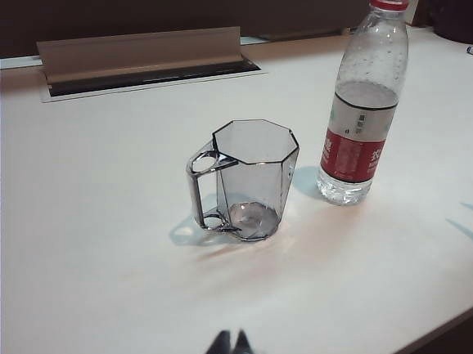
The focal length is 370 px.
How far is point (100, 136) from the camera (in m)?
0.52
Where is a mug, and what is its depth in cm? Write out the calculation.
Location: (254, 153)
Endpoints: (223, 232), (253, 119)
Size in pixels = √((253 − 223)² + (232 − 119)²) = 117 px
True size ≈ 11.9 cm
Depth = focal length × true size ÷ size in pixels = 370 × 11.9 ÷ 117 = 37.6 cm
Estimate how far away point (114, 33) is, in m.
0.69
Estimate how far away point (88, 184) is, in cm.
44.0
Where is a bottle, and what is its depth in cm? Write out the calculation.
Location: (371, 71)
Endpoints: (335, 94), (395, 107)
Size in pixels = √((395 − 335)² + (107 − 94)²) = 61 px
True size ≈ 6.2 cm
Depth = focal length × true size ÷ size in pixels = 370 × 6.2 ÷ 61 = 37.6 cm
